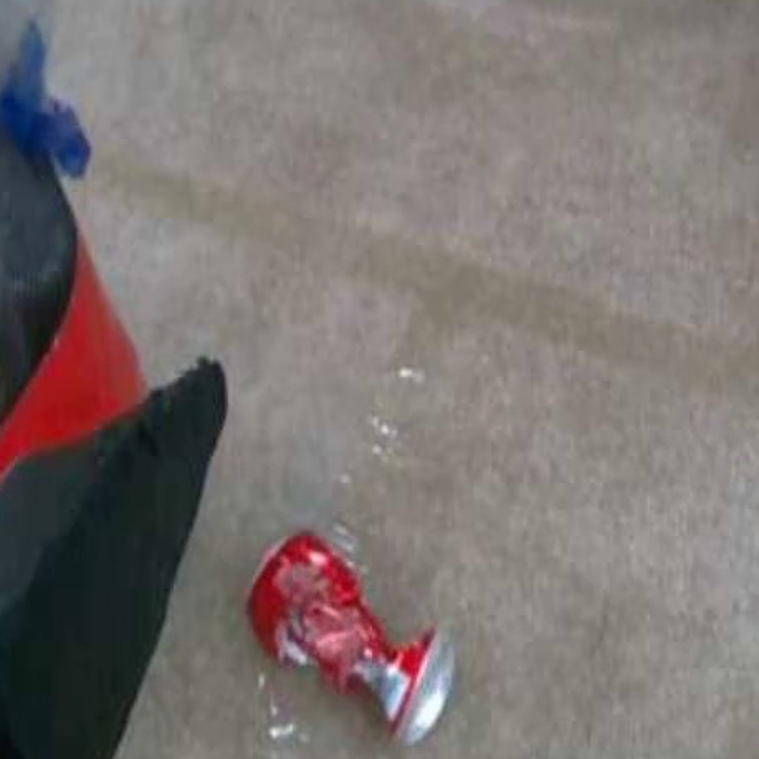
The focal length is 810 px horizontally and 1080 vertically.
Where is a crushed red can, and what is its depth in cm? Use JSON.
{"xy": [346, 635], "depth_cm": 44.3}
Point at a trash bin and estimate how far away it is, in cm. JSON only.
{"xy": [55, 366], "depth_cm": 34.0}
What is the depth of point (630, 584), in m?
0.504
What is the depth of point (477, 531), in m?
0.525
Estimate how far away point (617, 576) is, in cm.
50.7
